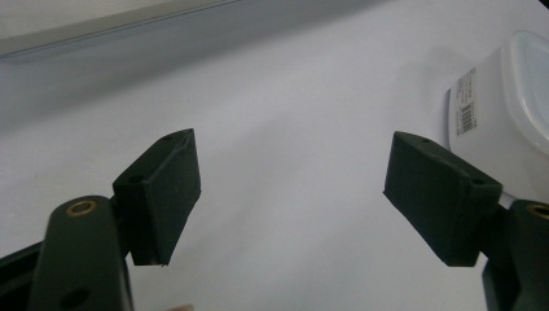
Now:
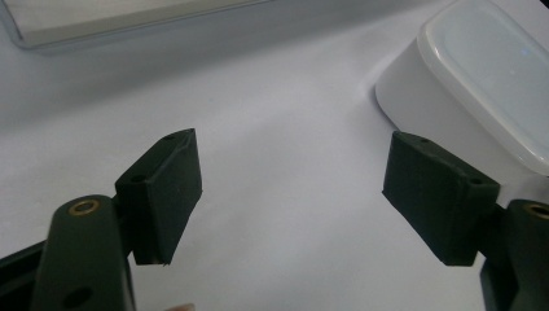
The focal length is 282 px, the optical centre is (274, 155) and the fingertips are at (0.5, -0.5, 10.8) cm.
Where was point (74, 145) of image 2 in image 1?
[63, 149]
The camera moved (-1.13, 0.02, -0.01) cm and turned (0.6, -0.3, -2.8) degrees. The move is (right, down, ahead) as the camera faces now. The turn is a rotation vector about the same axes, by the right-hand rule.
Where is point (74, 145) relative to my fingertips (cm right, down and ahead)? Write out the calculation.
Same point in image 1: (63, 149)
Lens distortion: small
Corrected for the turn = (63, 149) rotated by (-0.6, 0.3, 2.8) degrees = (66, 142)
Shift in x = 66 - 74 = -8 px, too small to triangulate
Depth ~ 14.4 cm
Right of the camera = (x - centre x) * depth / focal length = (74 - 274) * 14.4 / 282 = -10.2 cm
Down from the camera = (y - centre y) * depth / focal length = (145 - 155) * 14.4 / 282 = -0.5 cm
From the fingertips = (right, down, depth) - fingertips = (-10.2, -0.5, 14.4) - (0.5, -0.5, 10.8) = (-10.7, 0.0, 3.6) cm
Between the fingers? no
